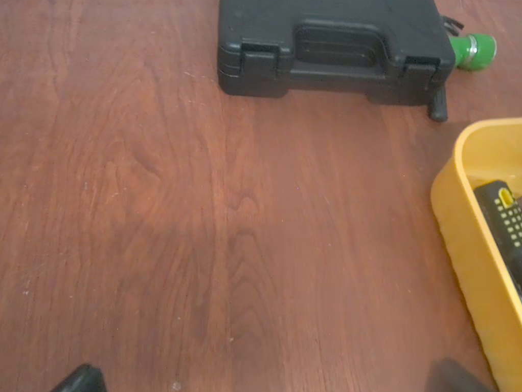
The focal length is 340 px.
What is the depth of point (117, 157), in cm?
31.1
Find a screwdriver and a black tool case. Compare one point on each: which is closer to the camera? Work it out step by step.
Screwdriver: pixel (507, 222), depth ≈ 27.0 cm
Black tool case: pixel (330, 20), depth ≈ 33.4 cm
Compare the depths: 27.0 < 33.4
Closer to the camera: screwdriver
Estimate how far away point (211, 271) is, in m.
0.27
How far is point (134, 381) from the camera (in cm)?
23.3
